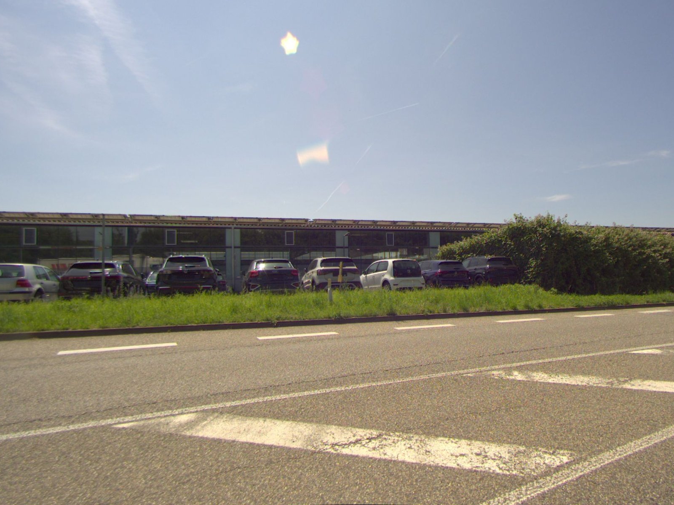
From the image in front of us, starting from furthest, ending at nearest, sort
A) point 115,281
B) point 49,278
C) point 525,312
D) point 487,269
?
point 487,269
point 49,278
point 115,281
point 525,312

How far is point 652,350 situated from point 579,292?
905 centimetres

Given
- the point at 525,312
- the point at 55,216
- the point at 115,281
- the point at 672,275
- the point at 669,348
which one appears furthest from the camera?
the point at 55,216

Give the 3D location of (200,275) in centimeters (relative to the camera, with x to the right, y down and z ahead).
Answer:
(-419, 67, 1312)

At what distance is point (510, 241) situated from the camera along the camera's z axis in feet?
61.3

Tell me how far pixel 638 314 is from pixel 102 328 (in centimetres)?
1287

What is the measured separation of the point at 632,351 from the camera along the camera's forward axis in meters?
6.37

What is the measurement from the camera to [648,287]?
17.7m

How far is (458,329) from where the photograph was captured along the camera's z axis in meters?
8.04

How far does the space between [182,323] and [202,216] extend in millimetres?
24099

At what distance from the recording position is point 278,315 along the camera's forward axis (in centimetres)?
946

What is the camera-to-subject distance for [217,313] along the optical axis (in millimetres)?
9159

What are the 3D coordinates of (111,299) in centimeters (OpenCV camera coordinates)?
(-512, 103, 980)

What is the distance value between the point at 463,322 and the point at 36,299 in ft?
32.5

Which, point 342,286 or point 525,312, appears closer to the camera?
point 525,312

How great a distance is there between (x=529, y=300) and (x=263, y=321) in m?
8.10

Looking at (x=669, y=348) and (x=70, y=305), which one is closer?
(x=669, y=348)

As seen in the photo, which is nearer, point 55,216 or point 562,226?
point 562,226

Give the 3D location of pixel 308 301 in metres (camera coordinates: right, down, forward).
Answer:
(-0.70, 1.19, 10.45)

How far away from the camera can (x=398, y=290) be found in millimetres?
12579

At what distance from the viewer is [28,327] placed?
786 centimetres

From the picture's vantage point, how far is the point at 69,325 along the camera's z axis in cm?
810

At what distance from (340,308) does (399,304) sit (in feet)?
5.62
